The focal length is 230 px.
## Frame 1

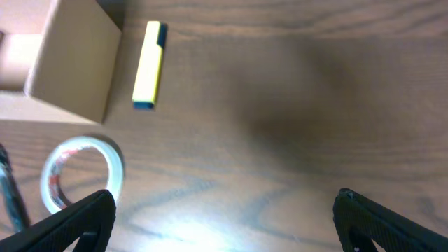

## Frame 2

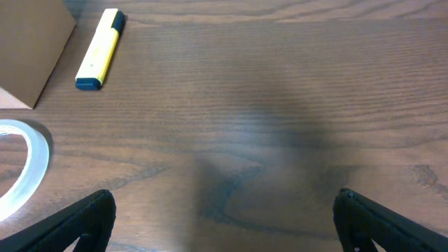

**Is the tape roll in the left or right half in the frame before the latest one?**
Left.

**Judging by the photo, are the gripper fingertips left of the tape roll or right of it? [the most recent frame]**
Right.

